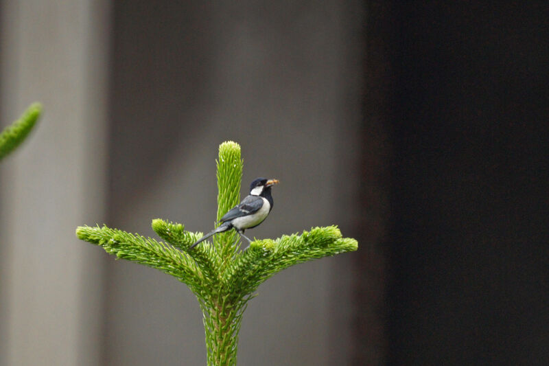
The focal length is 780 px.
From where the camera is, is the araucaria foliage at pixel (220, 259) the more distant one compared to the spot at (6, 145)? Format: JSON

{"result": true}

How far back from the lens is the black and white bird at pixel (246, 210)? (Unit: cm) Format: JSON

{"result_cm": 92.8}

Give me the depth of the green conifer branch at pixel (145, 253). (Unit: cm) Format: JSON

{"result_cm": 94.9}

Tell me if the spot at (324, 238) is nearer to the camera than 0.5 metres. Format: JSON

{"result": false}

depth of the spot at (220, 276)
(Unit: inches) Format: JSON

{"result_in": 37.9}

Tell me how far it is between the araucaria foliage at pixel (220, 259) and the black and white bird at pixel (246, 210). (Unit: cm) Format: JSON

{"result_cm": 10.9}

